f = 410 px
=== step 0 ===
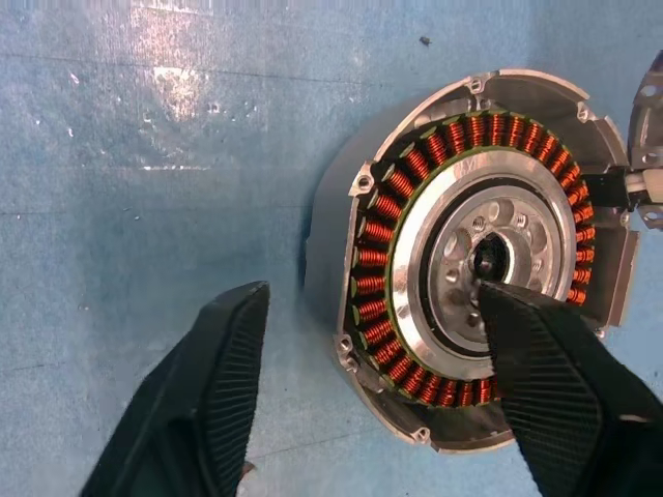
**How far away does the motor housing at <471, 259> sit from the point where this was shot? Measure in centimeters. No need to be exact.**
11 cm from the camera.

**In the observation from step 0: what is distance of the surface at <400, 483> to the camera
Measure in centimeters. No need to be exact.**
It's 16 cm away.

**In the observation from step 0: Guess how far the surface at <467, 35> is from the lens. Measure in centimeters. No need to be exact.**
About 14 cm.

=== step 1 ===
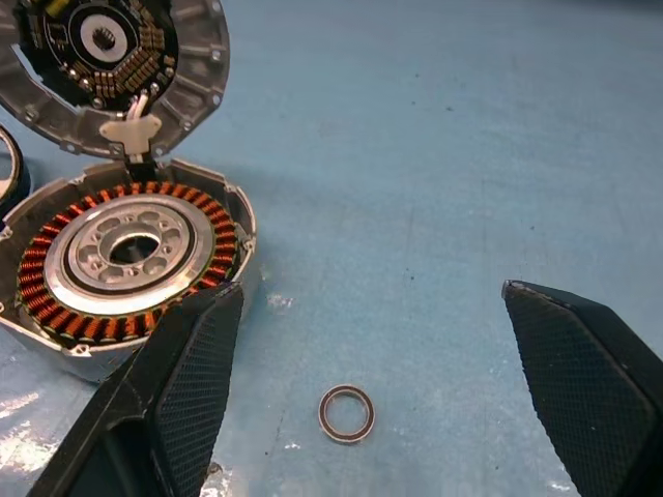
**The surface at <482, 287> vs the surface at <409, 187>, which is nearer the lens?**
I'd say the surface at <482, 287>.

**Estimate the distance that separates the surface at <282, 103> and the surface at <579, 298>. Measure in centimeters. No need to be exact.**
Approximately 25 cm.

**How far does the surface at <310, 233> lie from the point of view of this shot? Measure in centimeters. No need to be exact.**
The depth is 21 cm.

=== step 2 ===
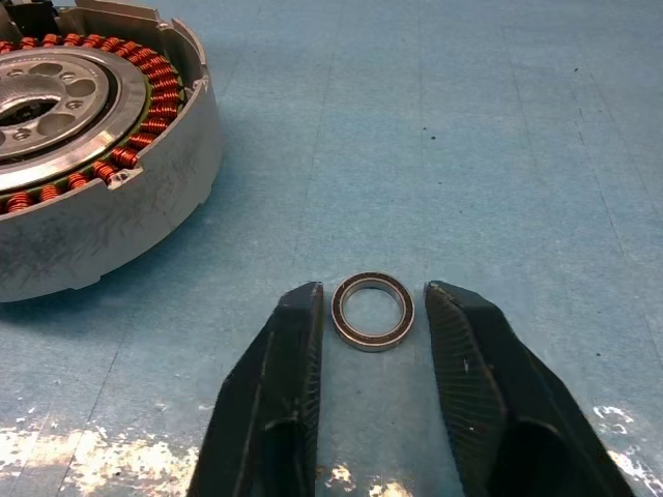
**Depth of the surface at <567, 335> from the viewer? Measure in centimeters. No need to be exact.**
Somewhere near 10 cm.

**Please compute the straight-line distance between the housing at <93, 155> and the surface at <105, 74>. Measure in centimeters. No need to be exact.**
~3 cm

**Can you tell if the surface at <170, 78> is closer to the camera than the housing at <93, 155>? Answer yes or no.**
No.

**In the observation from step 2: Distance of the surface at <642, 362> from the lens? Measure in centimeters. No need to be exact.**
It's about 10 cm away.

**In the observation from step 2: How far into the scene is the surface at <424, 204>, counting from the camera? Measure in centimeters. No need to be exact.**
It's 13 cm away.

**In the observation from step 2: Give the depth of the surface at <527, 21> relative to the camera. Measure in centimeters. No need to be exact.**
19 cm or so.

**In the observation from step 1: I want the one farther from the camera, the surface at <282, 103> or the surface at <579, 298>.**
That would be the surface at <282, 103>.

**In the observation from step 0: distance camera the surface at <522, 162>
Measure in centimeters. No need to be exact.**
Roughly 11 cm from the viewpoint.

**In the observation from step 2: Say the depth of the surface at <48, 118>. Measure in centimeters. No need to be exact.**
The depth is 11 cm.

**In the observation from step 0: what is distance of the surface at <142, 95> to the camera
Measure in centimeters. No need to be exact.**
I'd say 10 cm.

